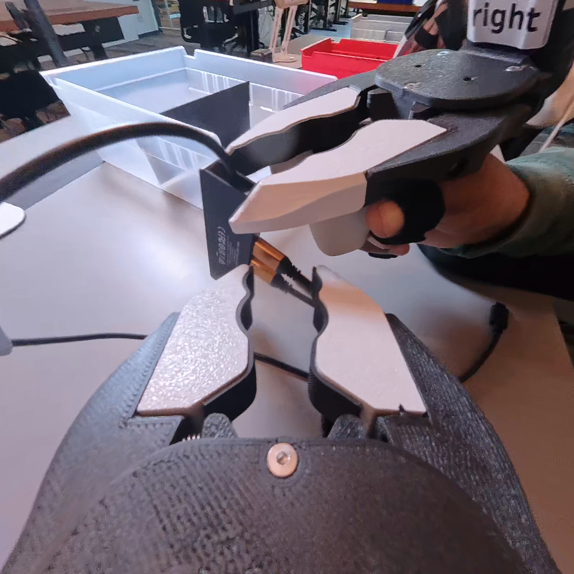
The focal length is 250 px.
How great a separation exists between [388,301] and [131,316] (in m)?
0.225

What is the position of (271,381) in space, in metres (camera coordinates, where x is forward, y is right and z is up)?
(0.185, -0.012, -0.069)

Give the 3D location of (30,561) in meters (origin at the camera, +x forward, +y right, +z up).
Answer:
(0.040, -0.041, -0.044)

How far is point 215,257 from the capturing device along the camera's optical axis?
152mm

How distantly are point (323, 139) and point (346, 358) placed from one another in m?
0.116

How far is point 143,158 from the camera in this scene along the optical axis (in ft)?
0.983

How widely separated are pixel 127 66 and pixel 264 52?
583 millimetres

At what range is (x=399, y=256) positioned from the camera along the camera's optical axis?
26.9 cm

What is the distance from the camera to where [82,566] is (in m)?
0.037

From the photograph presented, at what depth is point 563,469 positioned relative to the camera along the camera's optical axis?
0.158 metres

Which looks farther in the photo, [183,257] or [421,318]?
[183,257]

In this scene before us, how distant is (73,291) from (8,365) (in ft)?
0.230

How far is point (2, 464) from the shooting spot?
0.149 metres

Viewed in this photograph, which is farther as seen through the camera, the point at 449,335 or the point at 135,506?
the point at 449,335

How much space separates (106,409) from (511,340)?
0.274 metres

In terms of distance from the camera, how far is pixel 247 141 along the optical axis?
0.123m

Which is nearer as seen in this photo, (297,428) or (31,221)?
(297,428)

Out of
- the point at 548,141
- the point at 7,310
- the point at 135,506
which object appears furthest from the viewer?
the point at 548,141

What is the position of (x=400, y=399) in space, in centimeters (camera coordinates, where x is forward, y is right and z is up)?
(6.6, 2.9, -2.9)

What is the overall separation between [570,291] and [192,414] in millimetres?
337

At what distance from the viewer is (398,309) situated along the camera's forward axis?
22.8 centimetres

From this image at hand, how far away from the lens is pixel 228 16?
2764mm

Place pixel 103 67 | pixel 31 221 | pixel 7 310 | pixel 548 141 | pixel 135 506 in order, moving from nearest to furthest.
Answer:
pixel 135 506 → pixel 7 310 → pixel 31 221 → pixel 103 67 → pixel 548 141
